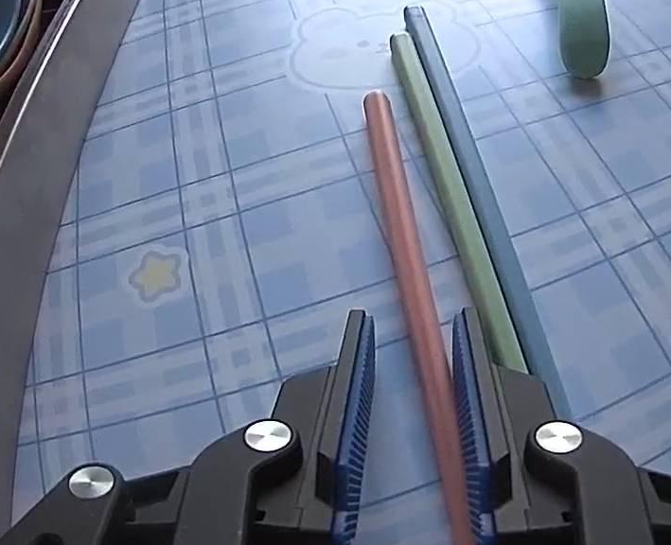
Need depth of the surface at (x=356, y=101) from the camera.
It's 17.7 cm away.
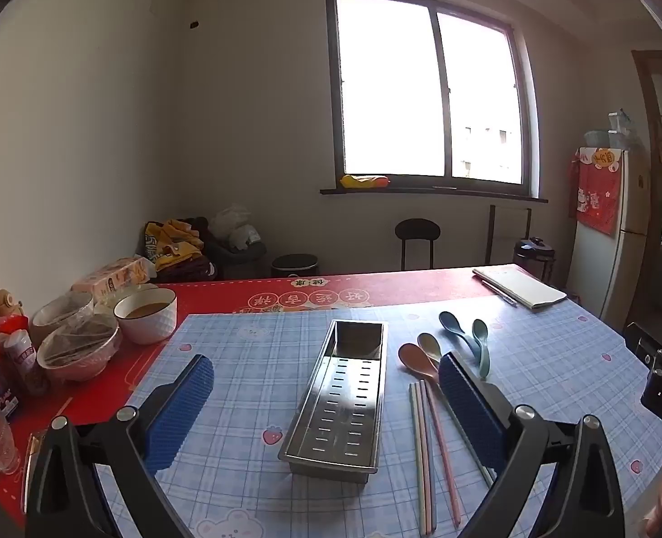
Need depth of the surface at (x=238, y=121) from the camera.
It's 126.6 cm away.
